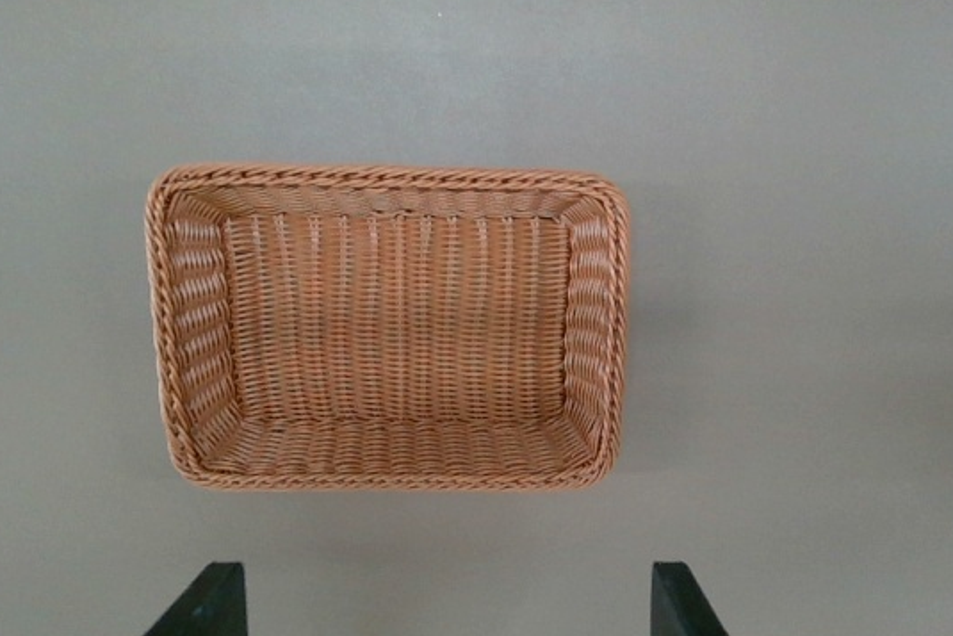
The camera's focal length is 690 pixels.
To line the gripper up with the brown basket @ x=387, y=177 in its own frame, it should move 6 cm to the left and 13 cm up.
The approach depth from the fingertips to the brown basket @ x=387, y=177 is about 33 cm.
